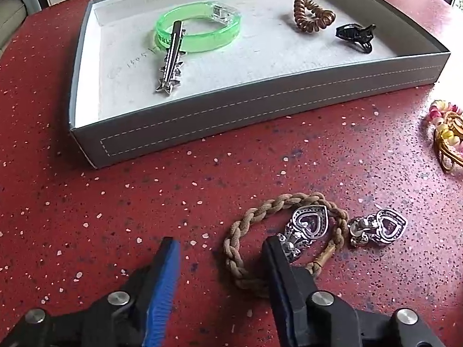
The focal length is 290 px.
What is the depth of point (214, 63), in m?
0.203
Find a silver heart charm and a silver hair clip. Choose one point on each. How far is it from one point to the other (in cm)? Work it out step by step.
Silver heart charm: pixel (304, 225), depth: about 13.0 cm
Silver hair clip: pixel (171, 59), depth: about 19.0 cm
Difference in the image plane: about 13.0 cm
Depth difference = 19.0 - 13.0 = 6.0 cm
Straight-line distance = sqrt(difference in the image plane^2 + depth difference^2) = sqrt(13.0^2 + 6.0^2) = 14.3 cm
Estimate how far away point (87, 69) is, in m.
0.184
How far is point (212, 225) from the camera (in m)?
0.137
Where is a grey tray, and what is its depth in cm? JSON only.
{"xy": [263, 105], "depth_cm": 15.8}
